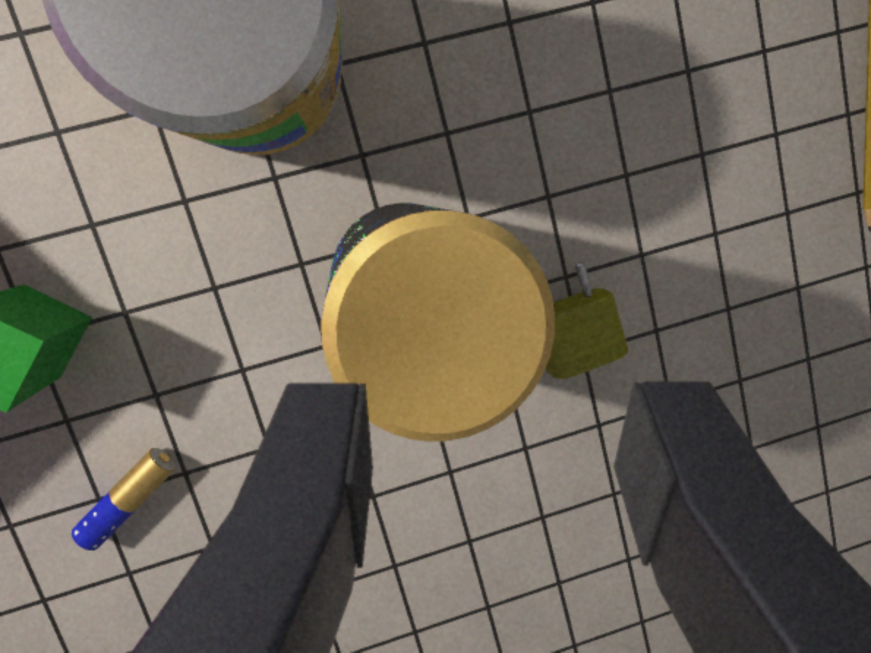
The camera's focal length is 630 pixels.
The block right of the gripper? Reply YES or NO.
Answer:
NO.
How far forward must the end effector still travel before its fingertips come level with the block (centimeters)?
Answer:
12.0 cm.
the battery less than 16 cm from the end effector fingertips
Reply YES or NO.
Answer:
NO.
